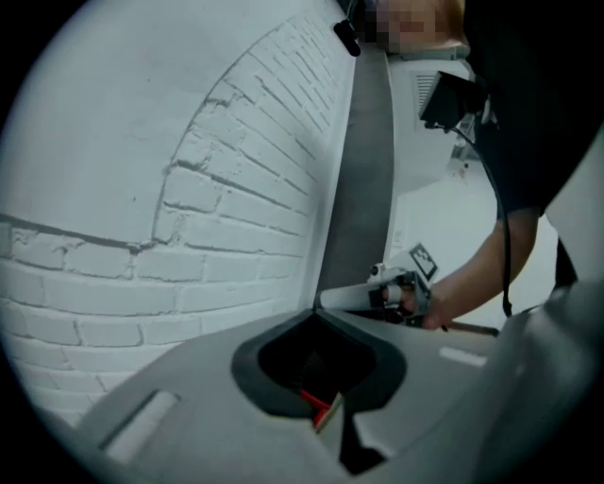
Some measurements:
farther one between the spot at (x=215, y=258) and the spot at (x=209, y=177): The spot at (x=215, y=258).
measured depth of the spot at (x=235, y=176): 248 millimeters.
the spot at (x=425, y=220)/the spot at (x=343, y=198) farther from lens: The spot at (x=425, y=220).
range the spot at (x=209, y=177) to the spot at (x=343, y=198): 416 millimeters.
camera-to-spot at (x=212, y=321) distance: 242 millimeters.
